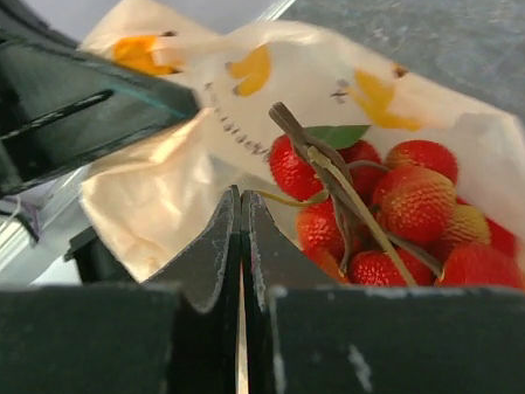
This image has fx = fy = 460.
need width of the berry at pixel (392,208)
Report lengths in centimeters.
3.2 cm.

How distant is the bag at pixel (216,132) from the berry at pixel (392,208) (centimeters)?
8.3 cm.

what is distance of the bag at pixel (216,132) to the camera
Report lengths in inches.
8.1 in.

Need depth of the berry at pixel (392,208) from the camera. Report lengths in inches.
7.6 in.

